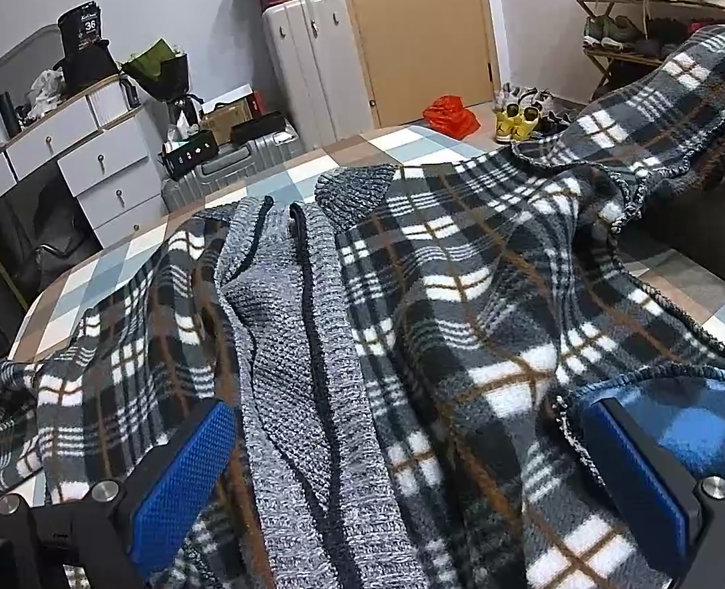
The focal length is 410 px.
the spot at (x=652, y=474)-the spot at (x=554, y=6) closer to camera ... spot at (x=652, y=474)
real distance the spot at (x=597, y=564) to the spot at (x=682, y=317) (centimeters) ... 14.1
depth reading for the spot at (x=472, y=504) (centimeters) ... 11.4
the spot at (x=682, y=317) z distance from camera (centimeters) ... 17.3
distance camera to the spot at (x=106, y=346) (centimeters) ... 27.5
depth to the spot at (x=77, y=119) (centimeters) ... 99.2
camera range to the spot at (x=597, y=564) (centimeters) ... 10.9
